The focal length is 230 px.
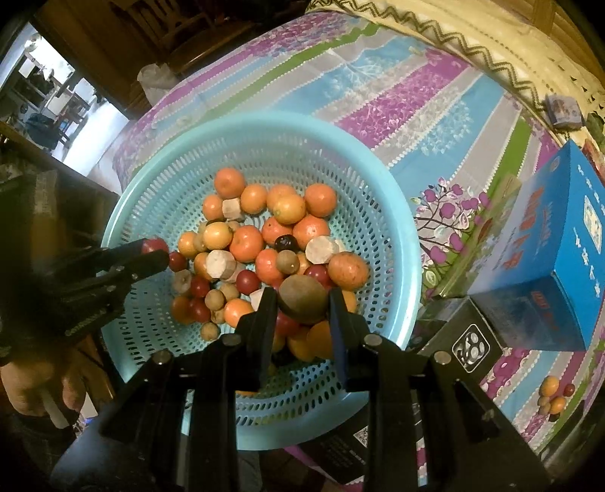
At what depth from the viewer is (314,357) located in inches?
8.85

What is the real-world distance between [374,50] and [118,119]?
2301 millimetres

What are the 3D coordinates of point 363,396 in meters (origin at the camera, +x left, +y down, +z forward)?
(-0.047, 0.113, 0.138)

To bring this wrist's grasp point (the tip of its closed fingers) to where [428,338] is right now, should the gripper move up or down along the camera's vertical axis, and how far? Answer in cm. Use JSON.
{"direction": "down", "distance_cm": 4.0}

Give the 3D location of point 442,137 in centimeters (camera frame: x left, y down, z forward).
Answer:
(-23.6, -17.0, 29.9)

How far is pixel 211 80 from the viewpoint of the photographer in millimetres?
443

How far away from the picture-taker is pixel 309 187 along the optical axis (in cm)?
25.8

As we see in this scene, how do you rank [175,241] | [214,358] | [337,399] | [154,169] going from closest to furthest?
[214,358] → [337,399] → [154,169] → [175,241]

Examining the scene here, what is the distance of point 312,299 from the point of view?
11.2cm

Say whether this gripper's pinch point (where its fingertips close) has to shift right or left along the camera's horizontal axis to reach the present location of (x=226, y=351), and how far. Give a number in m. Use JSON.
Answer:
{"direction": "left", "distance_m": 0.026}

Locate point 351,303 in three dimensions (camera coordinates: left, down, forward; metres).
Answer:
(-0.053, 0.062, 0.222)

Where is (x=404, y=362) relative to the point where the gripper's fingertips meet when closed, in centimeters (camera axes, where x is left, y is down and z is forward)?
(-3.4, 0.4, -6.5)

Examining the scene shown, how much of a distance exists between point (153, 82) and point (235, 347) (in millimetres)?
1411

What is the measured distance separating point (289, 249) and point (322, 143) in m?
0.120

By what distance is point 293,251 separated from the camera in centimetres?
25.4

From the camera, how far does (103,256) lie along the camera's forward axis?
148 millimetres

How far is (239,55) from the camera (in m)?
0.475

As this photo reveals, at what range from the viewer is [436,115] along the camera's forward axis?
0.312 m

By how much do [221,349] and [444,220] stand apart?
0.974 feet

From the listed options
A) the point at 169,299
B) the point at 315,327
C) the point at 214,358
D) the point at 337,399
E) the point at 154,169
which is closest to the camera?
the point at 214,358

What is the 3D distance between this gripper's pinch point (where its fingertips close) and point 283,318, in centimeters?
10.8

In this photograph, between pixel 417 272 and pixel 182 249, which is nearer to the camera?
pixel 417 272

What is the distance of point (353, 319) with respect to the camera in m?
0.094

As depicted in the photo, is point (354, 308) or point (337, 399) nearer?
point (337, 399)

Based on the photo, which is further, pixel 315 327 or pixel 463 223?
pixel 463 223

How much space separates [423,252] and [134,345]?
364 millimetres

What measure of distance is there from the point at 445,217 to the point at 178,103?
0.590m
